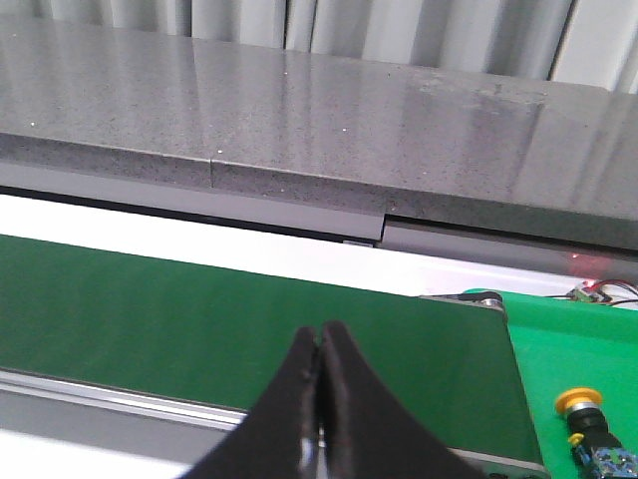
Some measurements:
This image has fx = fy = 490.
What's the z-distance of the surface at (148, 252) from the camera? Use a full sentence.
From the look of it, the surface at (148, 252) is 57.9 cm from the camera.
Between the surface at (168, 140) and the surface at (147, 408), what's closest to the camera? Use a full sentence.
When the surface at (168, 140) and the surface at (147, 408) are compared by distance to the camera, the closer is the surface at (147, 408).
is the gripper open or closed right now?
it looks closed, with the blurry dark fingers together.
I want to know how far the dark green belt at (200, 300) is from the camera. Use a full sentence.
The picture puts the dark green belt at (200, 300) at a depth of 41.7 cm.
What's the z-distance of the surface at (42, 147) from the camera? Use a full sentence.
From the lens, the surface at (42, 147) is about 60.7 cm away.
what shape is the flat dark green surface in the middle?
a long rectangle
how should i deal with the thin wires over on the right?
move slowly around them and avoid snagging or pulling on them.
